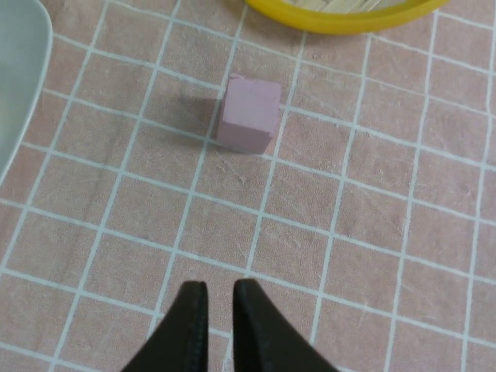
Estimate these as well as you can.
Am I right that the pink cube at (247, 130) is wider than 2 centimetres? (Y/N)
Y

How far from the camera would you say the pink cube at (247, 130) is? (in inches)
11.4

